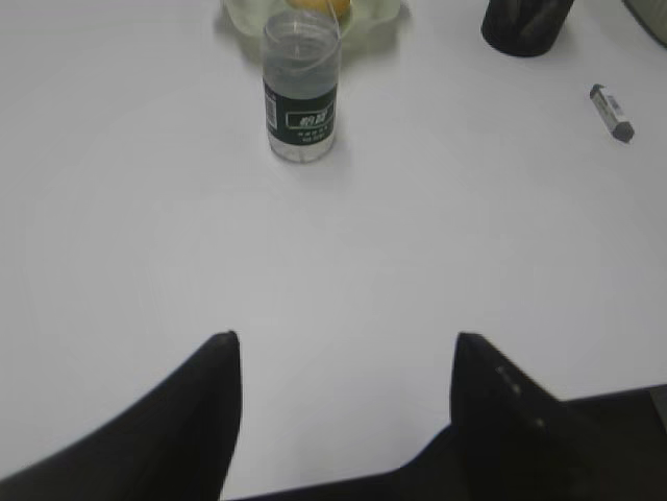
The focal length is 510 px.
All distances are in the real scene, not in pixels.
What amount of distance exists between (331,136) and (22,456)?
0.32 metres

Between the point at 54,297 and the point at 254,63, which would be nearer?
the point at 54,297

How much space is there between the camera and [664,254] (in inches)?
16.14

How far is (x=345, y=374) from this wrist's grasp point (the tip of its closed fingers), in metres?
0.23

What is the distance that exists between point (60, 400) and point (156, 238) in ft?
0.42

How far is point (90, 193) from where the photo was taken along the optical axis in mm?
417

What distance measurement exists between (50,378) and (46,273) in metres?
0.08

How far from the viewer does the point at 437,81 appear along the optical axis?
1.664 ft

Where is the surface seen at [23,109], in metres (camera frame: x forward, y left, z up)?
(0.463, 0.278, 0.110)

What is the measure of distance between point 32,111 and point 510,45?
46.0 cm

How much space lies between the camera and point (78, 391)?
0.33 m

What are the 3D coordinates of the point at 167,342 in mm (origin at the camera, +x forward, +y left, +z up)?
(353, 114, -76)

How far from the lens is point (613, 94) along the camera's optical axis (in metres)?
0.51

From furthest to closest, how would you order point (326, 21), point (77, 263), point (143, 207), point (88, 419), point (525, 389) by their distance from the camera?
point (143, 207) > point (77, 263) > point (326, 21) > point (88, 419) > point (525, 389)

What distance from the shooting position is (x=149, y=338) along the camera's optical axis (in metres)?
0.35

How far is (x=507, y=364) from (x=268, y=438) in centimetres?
25.7

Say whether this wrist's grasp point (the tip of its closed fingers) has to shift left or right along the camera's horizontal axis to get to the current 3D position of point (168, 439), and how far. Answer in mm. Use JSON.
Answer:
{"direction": "left", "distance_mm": 27}

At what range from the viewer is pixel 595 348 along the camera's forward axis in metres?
0.36

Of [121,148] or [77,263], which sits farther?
[121,148]

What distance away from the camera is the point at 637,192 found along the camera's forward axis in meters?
0.44

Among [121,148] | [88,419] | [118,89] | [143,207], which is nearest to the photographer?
[88,419]

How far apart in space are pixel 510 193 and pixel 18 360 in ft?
1.27

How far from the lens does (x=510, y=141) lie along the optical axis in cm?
46.8

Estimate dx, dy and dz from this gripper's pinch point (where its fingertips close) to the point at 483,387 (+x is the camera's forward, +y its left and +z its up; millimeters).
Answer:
(-25, -25, 3)

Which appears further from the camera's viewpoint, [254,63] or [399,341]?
[254,63]

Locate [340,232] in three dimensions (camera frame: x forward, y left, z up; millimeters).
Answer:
(408, -5, 0)

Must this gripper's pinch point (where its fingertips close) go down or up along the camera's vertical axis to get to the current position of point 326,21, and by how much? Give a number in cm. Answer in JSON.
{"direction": "up", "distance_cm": 17.7}
